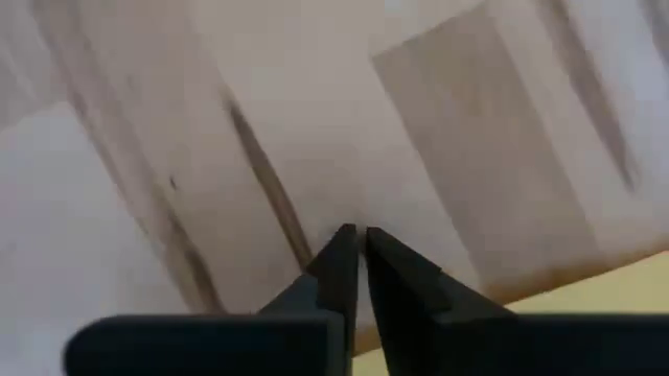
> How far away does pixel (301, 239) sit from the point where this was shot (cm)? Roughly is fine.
11 centimetres
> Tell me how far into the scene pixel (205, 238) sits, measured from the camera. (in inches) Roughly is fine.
4 inches
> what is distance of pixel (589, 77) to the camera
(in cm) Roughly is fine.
11 centimetres
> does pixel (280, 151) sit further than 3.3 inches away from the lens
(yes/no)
Yes
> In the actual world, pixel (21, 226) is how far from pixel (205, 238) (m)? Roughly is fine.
0.05 metres
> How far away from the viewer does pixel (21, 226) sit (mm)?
97 millimetres
